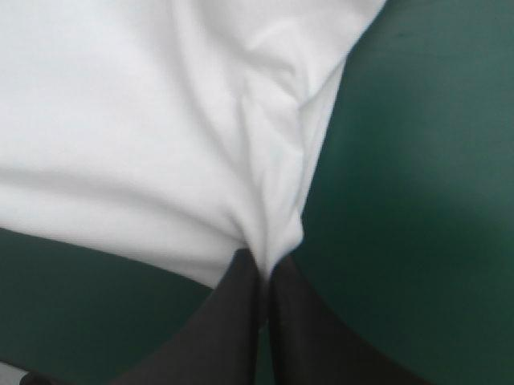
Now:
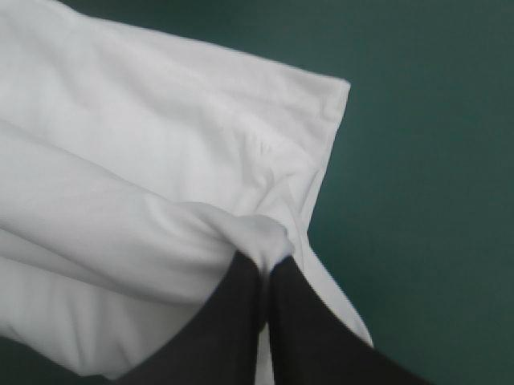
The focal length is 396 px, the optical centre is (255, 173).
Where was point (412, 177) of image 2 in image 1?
out of view
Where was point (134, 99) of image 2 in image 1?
out of view
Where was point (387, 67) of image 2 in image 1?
out of view
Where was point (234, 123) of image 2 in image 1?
out of view
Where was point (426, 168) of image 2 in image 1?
out of view
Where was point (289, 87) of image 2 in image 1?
out of view
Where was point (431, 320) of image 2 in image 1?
out of view
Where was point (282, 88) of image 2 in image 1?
out of view
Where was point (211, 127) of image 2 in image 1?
out of view
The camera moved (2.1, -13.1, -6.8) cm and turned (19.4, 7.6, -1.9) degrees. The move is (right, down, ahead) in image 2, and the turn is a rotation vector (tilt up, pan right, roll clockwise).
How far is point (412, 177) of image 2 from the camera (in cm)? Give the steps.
Match in image 1: out of view, so can't triangulate
Depth by eye ≈ 21.1 cm
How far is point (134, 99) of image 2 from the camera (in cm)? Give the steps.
Match in image 1: out of view, so can't triangulate
Depth by eye ≈ 20.5 cm
